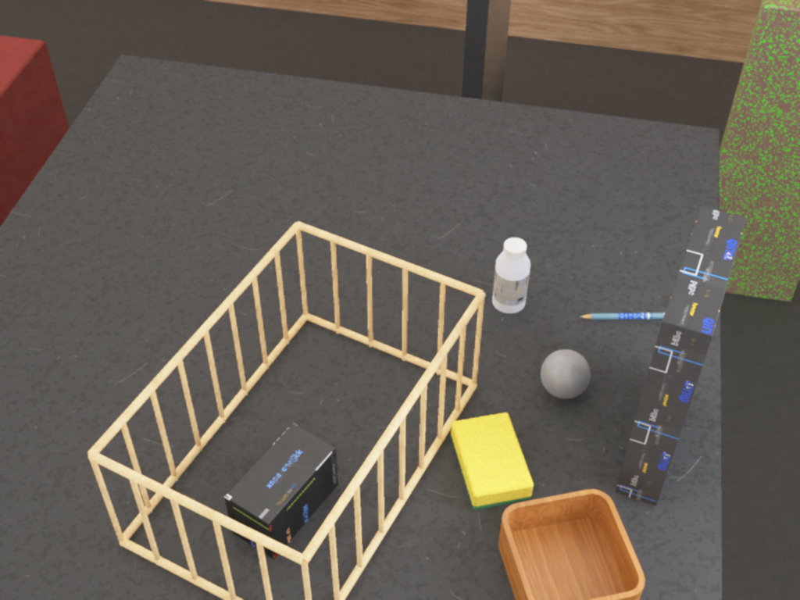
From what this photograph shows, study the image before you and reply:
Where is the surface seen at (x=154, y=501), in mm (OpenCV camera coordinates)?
(-291, 239, 1237)

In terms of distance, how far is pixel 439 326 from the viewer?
132.0 centimetres

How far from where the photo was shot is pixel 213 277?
4.961 ft

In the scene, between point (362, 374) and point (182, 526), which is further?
point (362, 374)

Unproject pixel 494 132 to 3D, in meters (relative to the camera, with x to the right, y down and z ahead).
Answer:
(0.160, -0.282, 1.755)

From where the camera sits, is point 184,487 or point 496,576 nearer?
point 496,576

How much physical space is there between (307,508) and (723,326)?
174.4 centimetres

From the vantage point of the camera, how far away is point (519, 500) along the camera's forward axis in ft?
4.096

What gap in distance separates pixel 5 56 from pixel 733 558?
1921 mm

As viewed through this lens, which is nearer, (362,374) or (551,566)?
(551,566)

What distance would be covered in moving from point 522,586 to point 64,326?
73.0cm

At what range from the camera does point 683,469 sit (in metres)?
1.285

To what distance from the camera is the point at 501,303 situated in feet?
4.781

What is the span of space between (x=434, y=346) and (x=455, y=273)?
147 mm

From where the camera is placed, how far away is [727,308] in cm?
271.7

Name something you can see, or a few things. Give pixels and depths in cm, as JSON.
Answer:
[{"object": "box", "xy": [680, 353], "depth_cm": 106.1}, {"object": "ball", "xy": [565, 373], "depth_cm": 131.7}]

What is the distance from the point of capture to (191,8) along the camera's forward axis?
3728mm

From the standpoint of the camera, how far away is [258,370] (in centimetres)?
137.7
